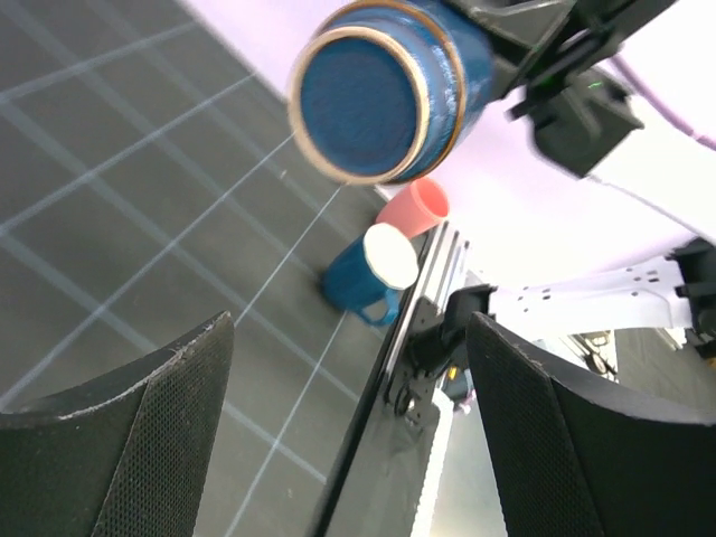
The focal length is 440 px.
Looking at this photo, what's the depth of the dark blue mug near (376, 267)?
a) 19.7 inches b) 10.1 inches
a
Which way should the end effector shift to line up with the dark blue mug near (376, 267), left or right?
a) left b) right
b
